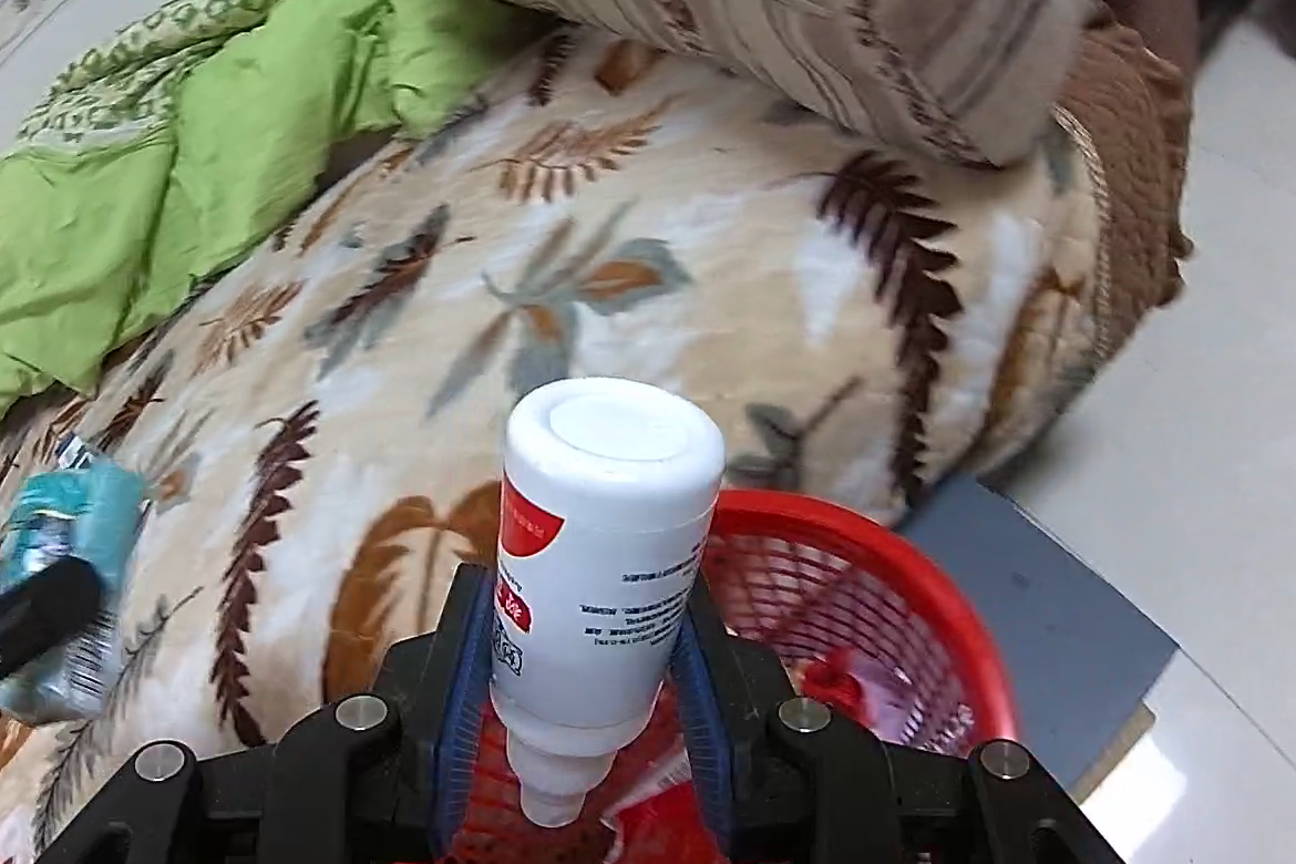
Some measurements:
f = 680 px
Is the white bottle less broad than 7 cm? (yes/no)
Yes.
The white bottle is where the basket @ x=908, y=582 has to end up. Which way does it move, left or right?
left
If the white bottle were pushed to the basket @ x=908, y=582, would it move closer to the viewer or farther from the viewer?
farther
